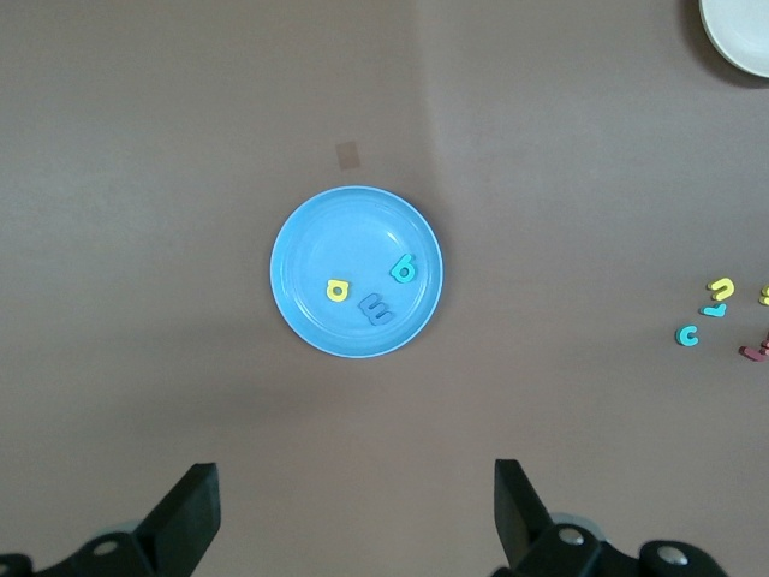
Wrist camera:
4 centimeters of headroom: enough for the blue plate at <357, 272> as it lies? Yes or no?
Yes
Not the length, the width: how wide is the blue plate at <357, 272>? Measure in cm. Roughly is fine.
20
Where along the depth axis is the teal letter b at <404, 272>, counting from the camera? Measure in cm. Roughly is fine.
55
